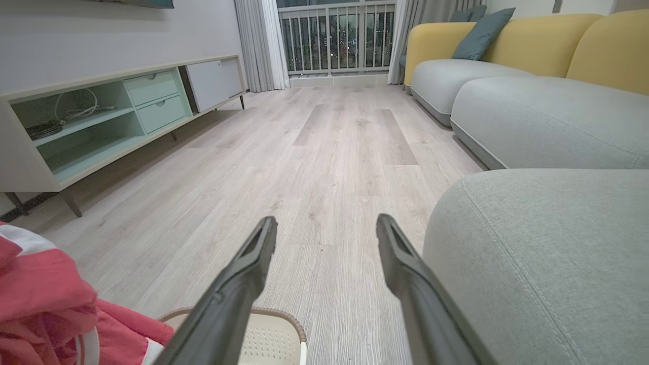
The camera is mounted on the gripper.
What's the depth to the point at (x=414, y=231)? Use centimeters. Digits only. 86.1
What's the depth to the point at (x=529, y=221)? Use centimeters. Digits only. 33.2
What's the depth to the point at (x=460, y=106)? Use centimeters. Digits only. 150.4
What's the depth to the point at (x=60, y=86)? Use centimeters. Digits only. 97.8
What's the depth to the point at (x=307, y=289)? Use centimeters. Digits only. 69.4
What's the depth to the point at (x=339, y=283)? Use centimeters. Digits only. 70.3
